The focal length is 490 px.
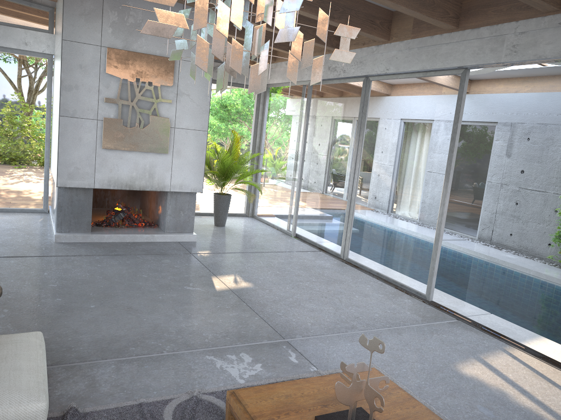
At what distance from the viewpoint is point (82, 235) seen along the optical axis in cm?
679

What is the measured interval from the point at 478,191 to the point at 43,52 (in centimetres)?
873

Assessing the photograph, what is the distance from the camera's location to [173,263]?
6246mm

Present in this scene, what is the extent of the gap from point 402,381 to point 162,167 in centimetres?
470

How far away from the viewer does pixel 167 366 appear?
3616mm

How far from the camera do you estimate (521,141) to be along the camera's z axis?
9397 mm

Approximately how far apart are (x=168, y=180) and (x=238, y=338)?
11.8ft

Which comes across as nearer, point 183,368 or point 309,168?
point 183,368

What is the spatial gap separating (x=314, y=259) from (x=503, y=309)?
262 cm

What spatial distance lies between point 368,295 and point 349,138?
261cm

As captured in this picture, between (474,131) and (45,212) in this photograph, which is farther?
(474,131)

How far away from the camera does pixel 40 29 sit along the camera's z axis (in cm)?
790

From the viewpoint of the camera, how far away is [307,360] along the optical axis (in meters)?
3.97

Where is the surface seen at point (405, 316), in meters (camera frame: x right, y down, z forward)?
(1.35, 1.15, 5.23)

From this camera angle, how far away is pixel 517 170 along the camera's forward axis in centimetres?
945

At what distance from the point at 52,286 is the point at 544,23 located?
17.7 ft

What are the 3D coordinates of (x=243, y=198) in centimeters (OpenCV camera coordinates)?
(-77, -23, 1016)

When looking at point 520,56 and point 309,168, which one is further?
point 309,168

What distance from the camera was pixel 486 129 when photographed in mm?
10195

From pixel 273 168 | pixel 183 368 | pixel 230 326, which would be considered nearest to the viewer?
pixel 183 368

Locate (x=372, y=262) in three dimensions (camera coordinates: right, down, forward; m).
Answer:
(1.29, 0.74, 6.81)

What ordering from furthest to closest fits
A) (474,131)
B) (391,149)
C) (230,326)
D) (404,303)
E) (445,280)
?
1. (474,131)
2. (445,280)
3. (391,149)
4. (404,303)
5. (230,326)

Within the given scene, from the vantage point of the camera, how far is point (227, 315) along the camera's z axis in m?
4.73
